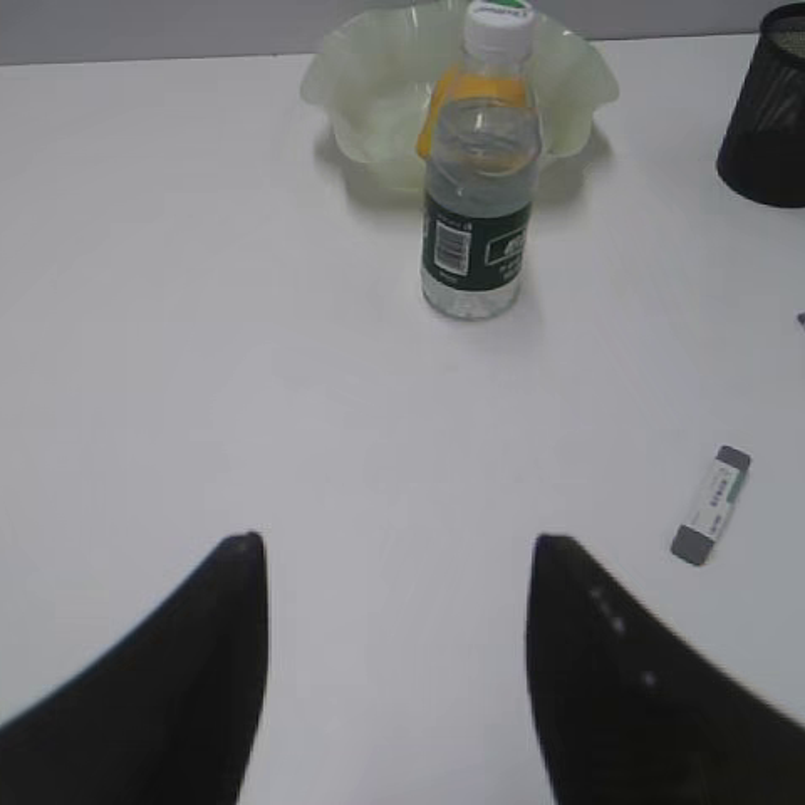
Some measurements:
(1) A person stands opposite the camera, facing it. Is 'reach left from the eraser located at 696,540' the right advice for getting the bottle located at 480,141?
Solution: no
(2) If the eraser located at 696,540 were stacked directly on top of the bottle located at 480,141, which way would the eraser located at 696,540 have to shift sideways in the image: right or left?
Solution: left
